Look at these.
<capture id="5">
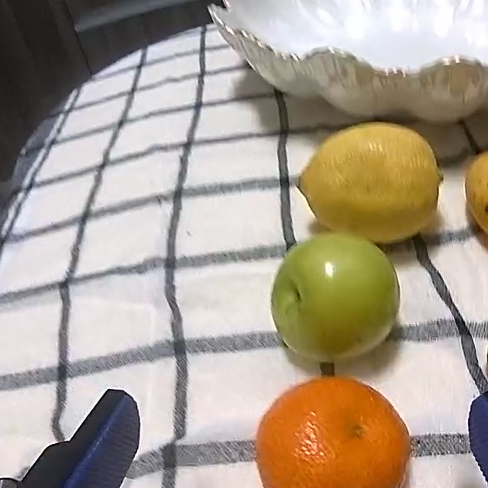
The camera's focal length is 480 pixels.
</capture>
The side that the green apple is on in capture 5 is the right.
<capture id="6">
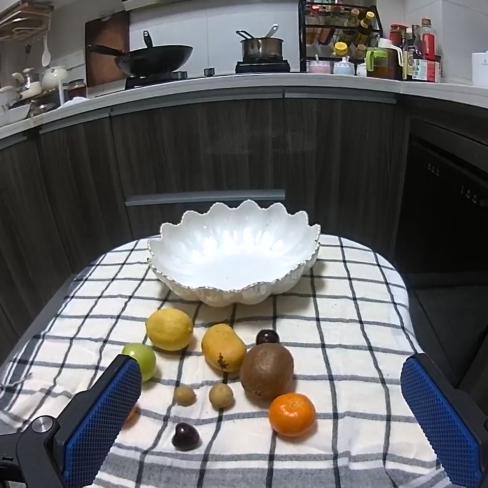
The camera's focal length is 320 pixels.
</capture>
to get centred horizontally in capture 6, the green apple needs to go right.
